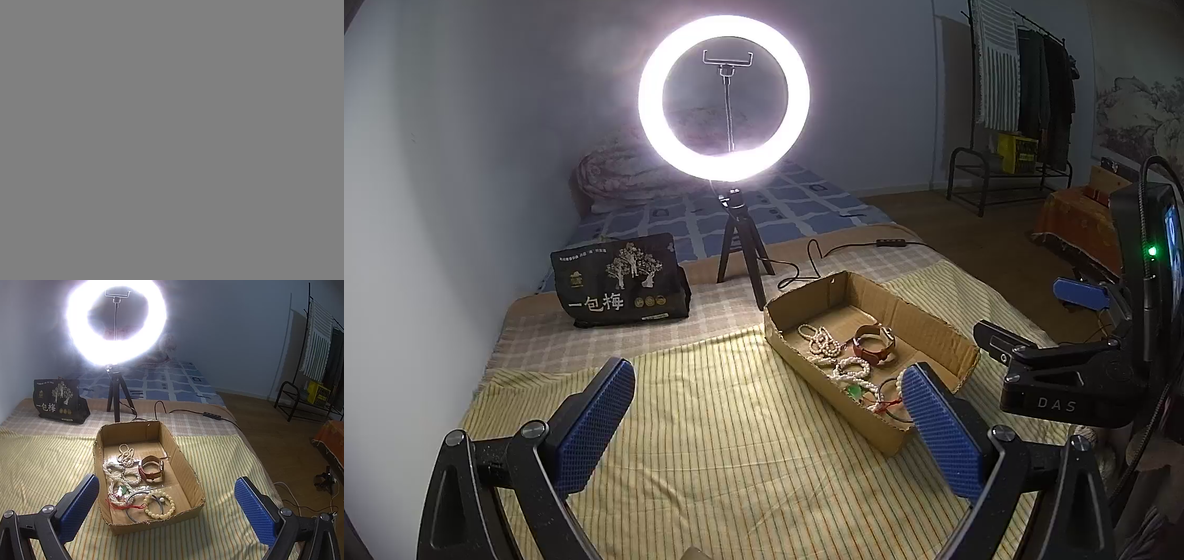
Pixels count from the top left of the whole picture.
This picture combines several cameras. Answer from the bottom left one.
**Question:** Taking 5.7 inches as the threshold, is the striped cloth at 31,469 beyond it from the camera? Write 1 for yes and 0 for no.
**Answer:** 1

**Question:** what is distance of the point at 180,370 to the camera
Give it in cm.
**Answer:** It's 127.8 centimeters away.

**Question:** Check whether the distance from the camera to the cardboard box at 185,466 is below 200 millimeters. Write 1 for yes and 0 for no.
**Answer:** 0

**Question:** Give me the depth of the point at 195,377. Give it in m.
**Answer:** Roughly 1.154 meters.

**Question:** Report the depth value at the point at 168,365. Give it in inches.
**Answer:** Its depth is about 53.3 inches.

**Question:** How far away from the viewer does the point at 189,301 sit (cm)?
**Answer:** About 134.0 centimeters.

